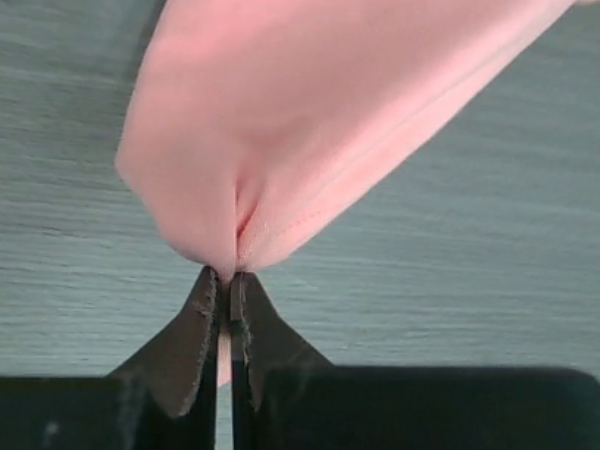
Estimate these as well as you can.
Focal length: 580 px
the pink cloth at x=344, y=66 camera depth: 246 mm
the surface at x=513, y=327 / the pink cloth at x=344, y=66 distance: 177 mm
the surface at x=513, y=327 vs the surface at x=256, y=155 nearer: the surface at x=256, y=155
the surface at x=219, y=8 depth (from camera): 228 mm
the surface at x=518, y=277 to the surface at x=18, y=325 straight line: 250 mm
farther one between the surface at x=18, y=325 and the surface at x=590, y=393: the surface at x=18, y=325
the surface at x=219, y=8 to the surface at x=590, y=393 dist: 220 mm
